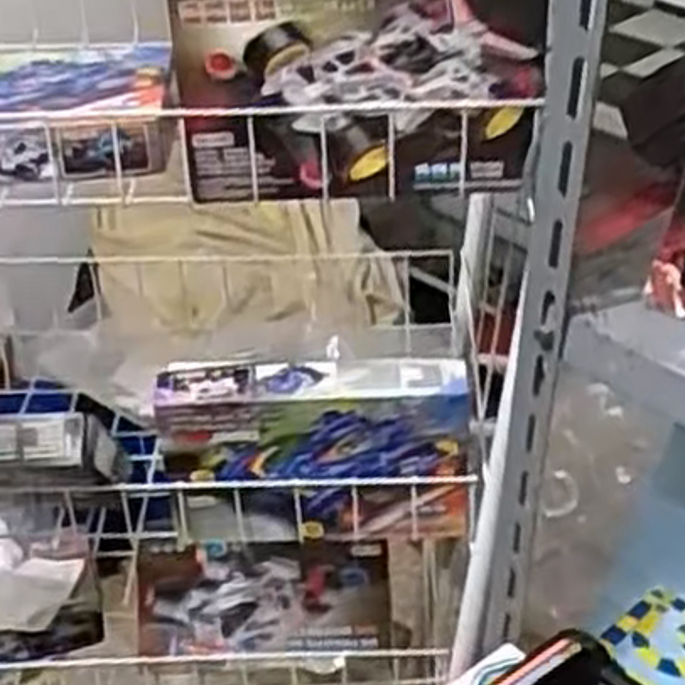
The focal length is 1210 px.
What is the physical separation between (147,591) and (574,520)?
0.64 metres

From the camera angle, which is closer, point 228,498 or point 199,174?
point 199,174

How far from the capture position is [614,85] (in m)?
2.05

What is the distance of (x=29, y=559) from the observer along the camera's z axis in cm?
119.9

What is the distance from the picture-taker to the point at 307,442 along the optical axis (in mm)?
906

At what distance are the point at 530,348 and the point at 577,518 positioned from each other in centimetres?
76.8

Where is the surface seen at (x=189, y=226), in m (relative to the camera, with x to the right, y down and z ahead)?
(-0.270, -0.202, 2.167)

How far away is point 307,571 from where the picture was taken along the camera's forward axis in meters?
1.11

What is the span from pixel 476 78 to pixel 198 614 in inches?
22.59

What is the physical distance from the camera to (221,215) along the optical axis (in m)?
2.17

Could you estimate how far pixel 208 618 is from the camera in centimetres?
111.2

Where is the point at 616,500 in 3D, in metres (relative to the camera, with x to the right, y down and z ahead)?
(0.338, 0.194, 1.486)

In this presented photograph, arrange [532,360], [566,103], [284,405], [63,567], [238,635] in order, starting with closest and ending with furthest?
[566,103] < [532,360] < [284,405] < [238,635] < [63,567]

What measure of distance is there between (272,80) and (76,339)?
1.705 feet

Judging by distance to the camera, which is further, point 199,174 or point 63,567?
point 63,567

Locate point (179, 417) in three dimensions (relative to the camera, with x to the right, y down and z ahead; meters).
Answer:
(-0.122, 0.056, 0.904)

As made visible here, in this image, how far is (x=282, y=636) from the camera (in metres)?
1.10

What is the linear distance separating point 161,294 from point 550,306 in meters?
1.38

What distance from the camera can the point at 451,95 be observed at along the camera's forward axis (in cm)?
79.7

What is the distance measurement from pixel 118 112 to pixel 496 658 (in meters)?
0.49

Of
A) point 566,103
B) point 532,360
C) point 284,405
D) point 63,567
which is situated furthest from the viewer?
point 63,567

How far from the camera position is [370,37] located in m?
0.78

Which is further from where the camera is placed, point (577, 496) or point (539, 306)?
point (577, 496)
